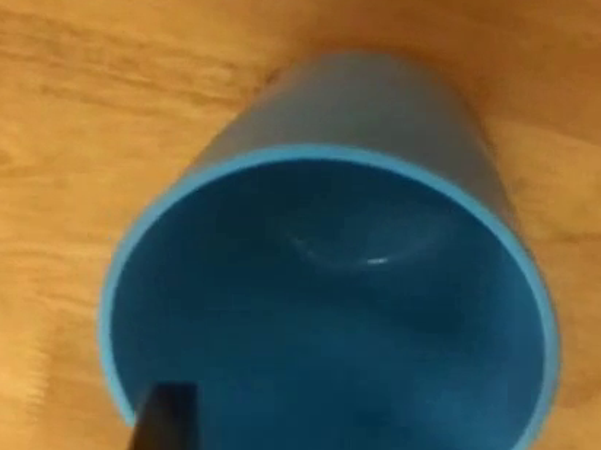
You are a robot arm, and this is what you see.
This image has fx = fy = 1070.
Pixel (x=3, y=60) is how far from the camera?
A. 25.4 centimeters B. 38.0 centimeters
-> A
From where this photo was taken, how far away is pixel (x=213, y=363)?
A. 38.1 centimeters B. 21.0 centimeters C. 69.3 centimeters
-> B
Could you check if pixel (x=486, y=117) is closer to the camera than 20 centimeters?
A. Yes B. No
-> B
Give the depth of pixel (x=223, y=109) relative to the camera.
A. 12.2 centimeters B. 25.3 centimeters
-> B
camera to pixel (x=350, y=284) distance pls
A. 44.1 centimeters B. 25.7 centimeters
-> B
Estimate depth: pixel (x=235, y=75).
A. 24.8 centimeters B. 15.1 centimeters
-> A
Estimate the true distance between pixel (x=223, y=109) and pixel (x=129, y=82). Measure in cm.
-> 2.3 centimeters.
